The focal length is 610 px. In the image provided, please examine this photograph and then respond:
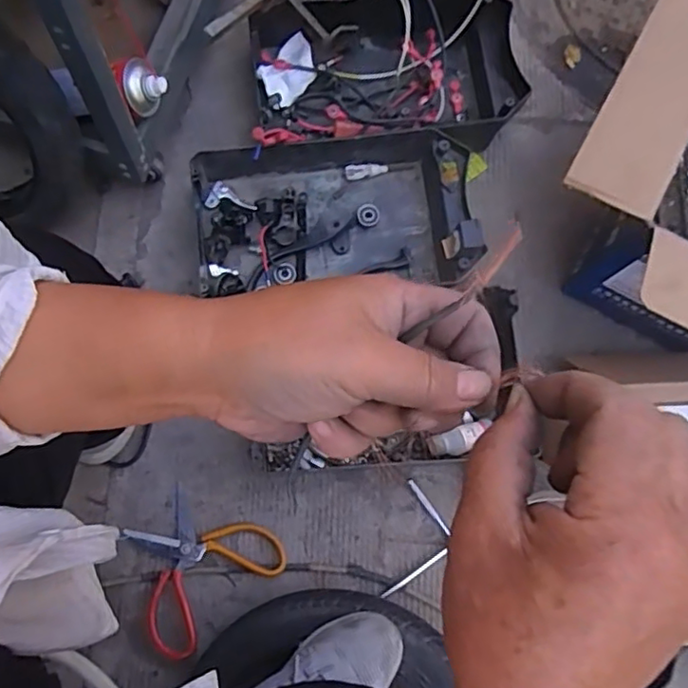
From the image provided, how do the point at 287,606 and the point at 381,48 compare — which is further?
the point at 381,48

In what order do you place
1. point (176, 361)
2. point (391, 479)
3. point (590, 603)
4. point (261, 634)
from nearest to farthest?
point (590, 603)
point (176, 361)
point (261, 634)
point (391, 479)

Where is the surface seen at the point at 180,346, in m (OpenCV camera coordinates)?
(-0.067, 0.001, 0.239)

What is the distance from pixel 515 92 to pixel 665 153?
24.6 centimetres

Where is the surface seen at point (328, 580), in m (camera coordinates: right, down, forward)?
(-0.022, 0.295, 0.746)

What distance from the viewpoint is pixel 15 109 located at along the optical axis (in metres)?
0.591

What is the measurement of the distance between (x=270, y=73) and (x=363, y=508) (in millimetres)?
632

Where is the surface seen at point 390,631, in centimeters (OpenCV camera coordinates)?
(4.6, 30.0, 62.8)

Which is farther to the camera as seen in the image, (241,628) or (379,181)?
(379,181)

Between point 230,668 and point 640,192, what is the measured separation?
0.673 m

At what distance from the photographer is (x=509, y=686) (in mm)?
192

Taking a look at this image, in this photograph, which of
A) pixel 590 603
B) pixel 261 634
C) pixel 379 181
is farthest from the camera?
pixel 379 181

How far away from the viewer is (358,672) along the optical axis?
614 mm

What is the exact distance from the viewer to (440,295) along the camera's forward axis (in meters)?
0.258

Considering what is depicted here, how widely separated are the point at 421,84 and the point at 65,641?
83.3cm

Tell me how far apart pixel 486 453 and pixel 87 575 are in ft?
1.387

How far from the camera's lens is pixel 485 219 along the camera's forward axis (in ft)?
2.950

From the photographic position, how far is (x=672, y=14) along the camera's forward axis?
2.445 feet

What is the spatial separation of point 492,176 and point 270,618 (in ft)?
2.209

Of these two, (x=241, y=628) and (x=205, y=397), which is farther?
(x=241, y=628)

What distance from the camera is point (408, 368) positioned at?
0.773 feet

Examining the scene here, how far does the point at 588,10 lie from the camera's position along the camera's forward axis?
102.2cm

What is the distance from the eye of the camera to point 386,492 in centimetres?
77.8
